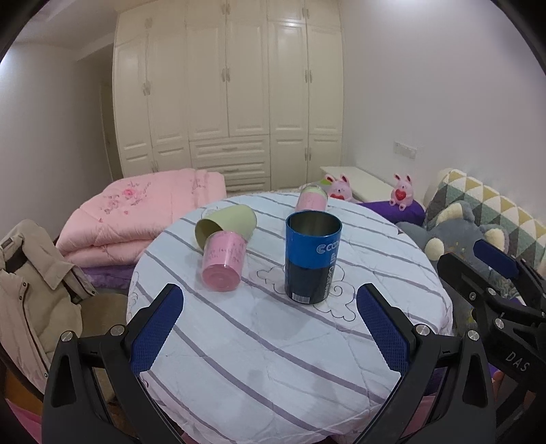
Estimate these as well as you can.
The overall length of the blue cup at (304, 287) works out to 12.1 centimeters.
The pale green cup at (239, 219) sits 36.0 centimeters from the camera.
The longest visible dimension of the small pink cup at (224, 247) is 8.8 centimeters.
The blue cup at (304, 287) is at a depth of 24.7 centimeters.
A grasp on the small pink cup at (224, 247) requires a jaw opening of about 5.7 centimeters.
